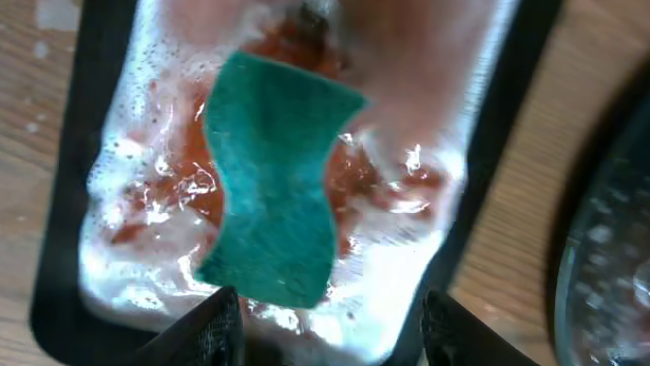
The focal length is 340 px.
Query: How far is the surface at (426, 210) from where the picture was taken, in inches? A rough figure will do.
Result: 8 in
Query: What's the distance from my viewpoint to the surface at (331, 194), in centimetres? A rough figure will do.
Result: 19 cm
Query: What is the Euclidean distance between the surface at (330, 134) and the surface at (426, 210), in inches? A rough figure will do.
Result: 3 in
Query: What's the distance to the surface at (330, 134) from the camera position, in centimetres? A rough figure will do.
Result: 16 cm
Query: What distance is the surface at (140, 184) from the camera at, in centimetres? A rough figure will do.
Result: 17 cm
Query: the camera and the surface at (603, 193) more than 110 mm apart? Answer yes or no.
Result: yes
